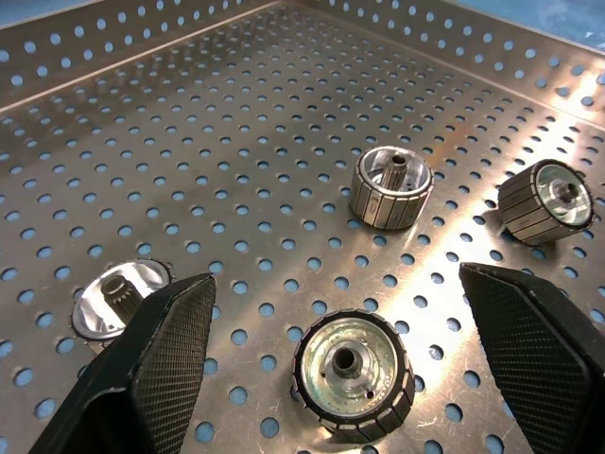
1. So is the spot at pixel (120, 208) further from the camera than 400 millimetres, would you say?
No.
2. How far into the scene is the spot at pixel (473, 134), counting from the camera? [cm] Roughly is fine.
Roughly 26 centimetres.
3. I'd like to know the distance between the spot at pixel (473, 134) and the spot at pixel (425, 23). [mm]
Roughly 119 millimetres.
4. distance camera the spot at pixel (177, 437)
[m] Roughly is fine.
Roughly 0.07 metres.
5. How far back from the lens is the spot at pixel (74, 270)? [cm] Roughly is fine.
Roughly 18 centimetres.
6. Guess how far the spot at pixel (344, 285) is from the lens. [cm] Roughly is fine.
Roughly 18 centimetres.
